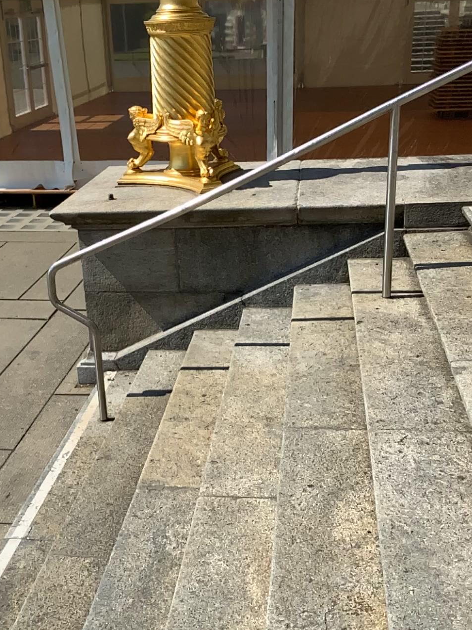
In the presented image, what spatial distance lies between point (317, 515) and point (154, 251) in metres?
2.50

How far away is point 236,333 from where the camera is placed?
14.6ft

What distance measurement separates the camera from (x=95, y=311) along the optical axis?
485cm

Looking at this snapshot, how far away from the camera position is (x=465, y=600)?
1922 millimetres

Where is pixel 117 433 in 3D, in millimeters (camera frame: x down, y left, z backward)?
(577, 577, -3829)

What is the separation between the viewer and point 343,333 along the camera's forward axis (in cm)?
377

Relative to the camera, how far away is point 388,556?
209 centimetres

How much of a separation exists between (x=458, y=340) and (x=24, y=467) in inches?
91.9

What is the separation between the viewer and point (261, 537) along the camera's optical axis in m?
2.56

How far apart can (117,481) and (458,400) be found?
1514 mm

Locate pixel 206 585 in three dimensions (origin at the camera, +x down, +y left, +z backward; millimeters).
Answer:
(838, 92, -2463)

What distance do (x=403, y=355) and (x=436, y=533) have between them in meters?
1.17

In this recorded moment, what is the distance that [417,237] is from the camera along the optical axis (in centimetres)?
425

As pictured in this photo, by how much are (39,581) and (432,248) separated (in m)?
2.46

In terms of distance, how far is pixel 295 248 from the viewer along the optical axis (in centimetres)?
459

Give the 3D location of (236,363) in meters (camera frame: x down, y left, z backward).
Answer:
(0.25, 0.00, -4.11)

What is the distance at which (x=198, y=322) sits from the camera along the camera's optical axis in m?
4.70
